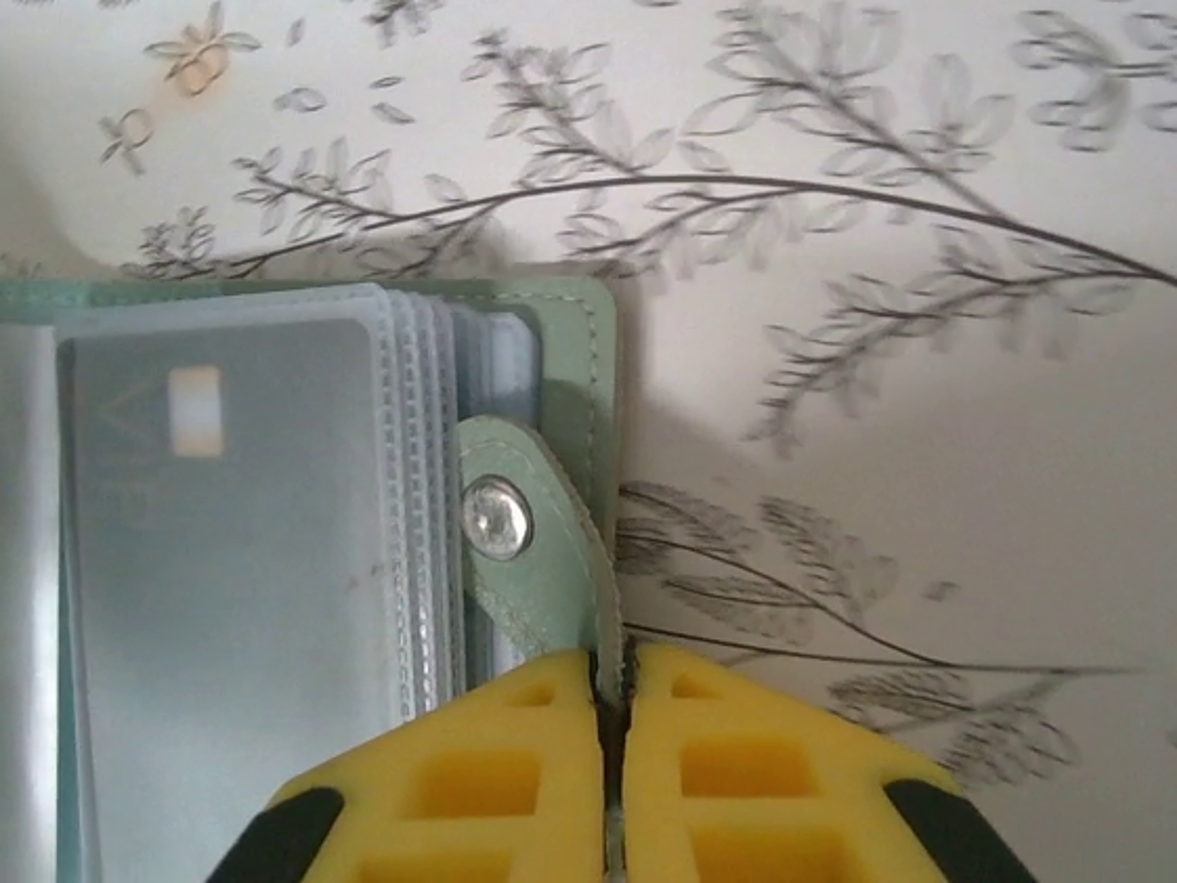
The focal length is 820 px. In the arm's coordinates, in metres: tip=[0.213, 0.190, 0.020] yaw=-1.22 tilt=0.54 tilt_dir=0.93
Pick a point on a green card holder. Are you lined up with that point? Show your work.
Green card holder: at (544, 600)
Where the gripper would land: (634, 662)
Gap right in the image: about -0.007 m
Gap up in the image: about 0.010 m
Image right, in the arm's axes = (cos(yaw), sin(yaw)) = (cos(-1.22), sin(-1.22)) = (0.344, -0.939)
Image up, in the arm's axes = (-sin(yaw), cos(yaw)) = (0.939, 0.344)
Move = gap right * image right + gap up * image up = -0.007 * (0.344, -0.939) + 0.010 * (0.939, 0.344) = (0.007, 0.010) m
Target = tip + move = (0.213, 0.190) + (0.007, 0.010) = (0.220, 0.200) m
Distance to move = sqrt(0.007^2 + 0.010^2) = 0.012 m
Lined up (within 0.02 m)? 0.012 < 0.02, so yes
